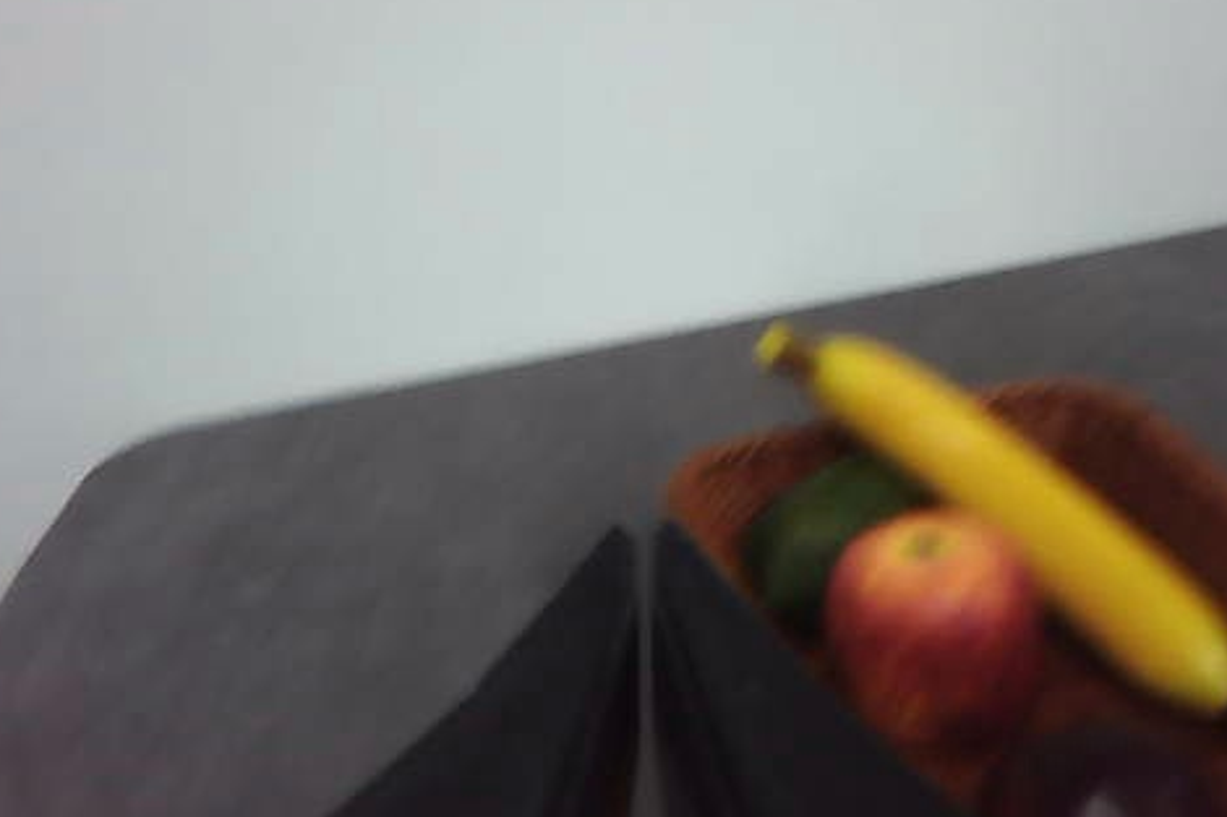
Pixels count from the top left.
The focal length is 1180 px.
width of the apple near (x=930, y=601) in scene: 6.5 centimeters
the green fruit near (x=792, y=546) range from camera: 42.6 centimeters
